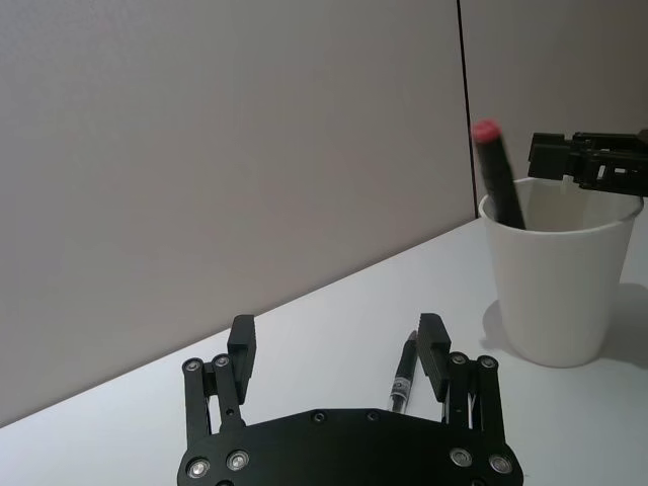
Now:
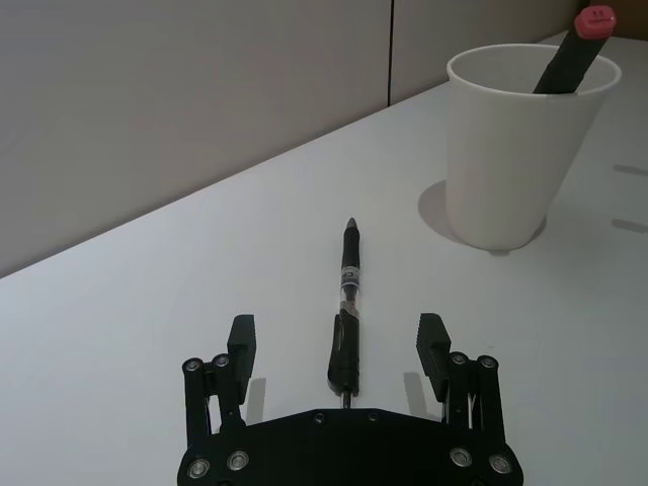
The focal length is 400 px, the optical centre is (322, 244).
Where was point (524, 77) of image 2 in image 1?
[569, 205]
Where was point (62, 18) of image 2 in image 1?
[205, 185]
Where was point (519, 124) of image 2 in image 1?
[538, 258]
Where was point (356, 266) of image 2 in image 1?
[408, 378]
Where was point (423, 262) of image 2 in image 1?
hidden
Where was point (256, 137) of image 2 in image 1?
[347, 253]
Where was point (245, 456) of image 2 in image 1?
on the gripper
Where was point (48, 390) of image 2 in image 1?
[161, 454]
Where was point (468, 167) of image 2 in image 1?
[508, 291]
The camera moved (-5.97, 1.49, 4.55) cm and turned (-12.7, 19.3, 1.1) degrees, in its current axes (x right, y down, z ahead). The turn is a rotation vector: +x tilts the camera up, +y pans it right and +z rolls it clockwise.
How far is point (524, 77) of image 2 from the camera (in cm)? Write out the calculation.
Match in image 1: (569, 205)
Lens distortion: small
Corrected for the turn = (569, 205) rotated by (12.7, -19.3, -1.1) degrees = (415, 120)
Shift in x = 415 - 524 = -109 px
Pixels from centre = 415 - 322 = 93 px
Depth = (focal length · move right - pixels from centre · move ahead) / shift = (400 · (-5.97) - 93 · 4.55) / (-109) = (-2388 - 423.15) / (-109) = -2811.15 / (-109) = 25.8 cm
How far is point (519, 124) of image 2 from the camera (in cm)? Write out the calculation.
Match in image 1: (538, 258)
Lens distortion: small
Corrected for the turn = (538, 258) rotated by (12.7, -19.3, -1.1) degrees = (387, 168)
Shift in x = 387 - 519 = -132 px
Pixels from centre = 387 - 322 = 65 px
Depth = (focal length · move right - pixels from centre · move ahead) / shift = (400 · (-5.97) - 65 · 4.55) / (-132) = (-2388 - 295.75) / (-132) = -2683.75 / (-132) = 20.3 cm
